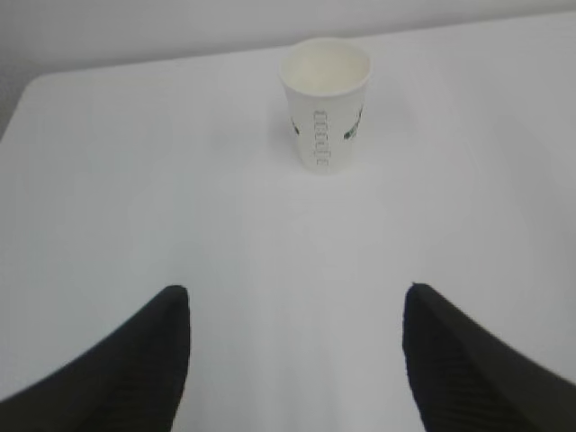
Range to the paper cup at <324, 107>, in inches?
15.6 in
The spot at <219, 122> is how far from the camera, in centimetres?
54.9 cm
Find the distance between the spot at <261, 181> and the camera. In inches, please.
19.1 in
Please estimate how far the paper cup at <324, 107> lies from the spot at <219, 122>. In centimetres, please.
19.3 cm
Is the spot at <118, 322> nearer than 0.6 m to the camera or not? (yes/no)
yes
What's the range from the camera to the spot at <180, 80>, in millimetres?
608 mm
